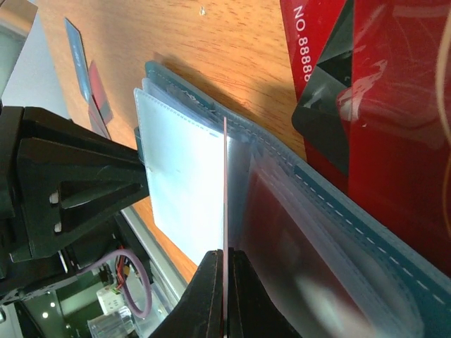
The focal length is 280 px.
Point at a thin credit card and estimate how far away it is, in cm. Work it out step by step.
Position in the image: (74, 35)
Edges: (71, 24), (89, 101)
Size in the image = √((89 - 71)² + (101 - 24)²) = 79 px
True size ≈ 7.7 cm
Depth = focal length · true size / size in the image = 280 · 7.7 / 79 = 27.3 cm
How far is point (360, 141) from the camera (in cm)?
6.4
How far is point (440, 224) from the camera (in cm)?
5.4
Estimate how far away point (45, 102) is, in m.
0.543
